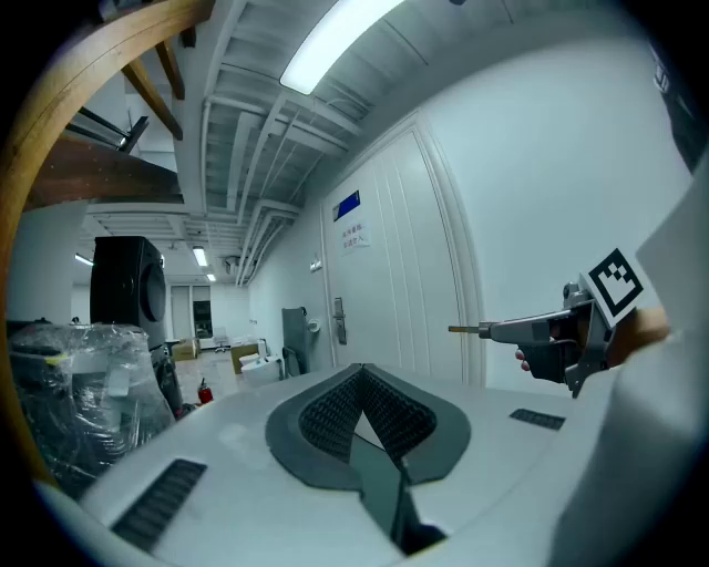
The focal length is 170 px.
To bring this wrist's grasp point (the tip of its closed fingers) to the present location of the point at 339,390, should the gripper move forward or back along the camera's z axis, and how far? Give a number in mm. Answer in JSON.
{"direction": "back", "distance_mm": 29}

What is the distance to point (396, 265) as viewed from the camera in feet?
2.772

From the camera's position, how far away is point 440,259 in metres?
0.677

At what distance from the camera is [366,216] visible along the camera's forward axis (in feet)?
3.258

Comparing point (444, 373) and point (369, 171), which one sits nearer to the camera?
point (444, 373)

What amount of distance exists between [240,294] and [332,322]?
4328mm

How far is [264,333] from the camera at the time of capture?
11.071 ft

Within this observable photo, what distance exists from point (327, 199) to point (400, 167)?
27.98 inches

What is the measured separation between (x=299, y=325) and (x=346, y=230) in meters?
0.888

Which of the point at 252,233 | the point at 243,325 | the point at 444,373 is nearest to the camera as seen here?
the point at 444,373

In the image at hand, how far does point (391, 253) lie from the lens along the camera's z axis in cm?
86.6

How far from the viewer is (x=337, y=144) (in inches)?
43.48

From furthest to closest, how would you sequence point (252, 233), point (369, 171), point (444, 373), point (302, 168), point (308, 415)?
point (252, 233), point (302, 168), point (369, 171), point (444, 373), point (308, 415)

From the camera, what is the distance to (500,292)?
49.1 cm

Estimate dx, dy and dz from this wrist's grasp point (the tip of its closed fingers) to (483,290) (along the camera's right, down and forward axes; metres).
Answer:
(0.459, -0.026, 0.429)

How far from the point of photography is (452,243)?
63.0 cm

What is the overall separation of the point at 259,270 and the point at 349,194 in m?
3.152

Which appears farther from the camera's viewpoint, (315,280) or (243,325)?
(243,325)

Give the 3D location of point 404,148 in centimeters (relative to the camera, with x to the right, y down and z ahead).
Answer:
(26.0, -75.2, 76.9)

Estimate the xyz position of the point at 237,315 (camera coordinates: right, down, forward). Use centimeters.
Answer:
(-344.9, 91.3, 414.8)

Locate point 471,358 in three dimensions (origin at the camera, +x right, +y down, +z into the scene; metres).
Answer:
(0.457, 0.304, 0.568)

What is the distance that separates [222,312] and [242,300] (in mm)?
658

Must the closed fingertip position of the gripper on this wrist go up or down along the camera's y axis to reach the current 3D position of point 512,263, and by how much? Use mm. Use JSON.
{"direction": "up", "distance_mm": 123}

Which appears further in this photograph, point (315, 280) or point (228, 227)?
point (228, 227)

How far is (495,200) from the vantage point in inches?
18.86

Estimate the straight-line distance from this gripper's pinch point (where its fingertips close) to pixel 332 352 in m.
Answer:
1.318

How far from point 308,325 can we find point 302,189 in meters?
1.538
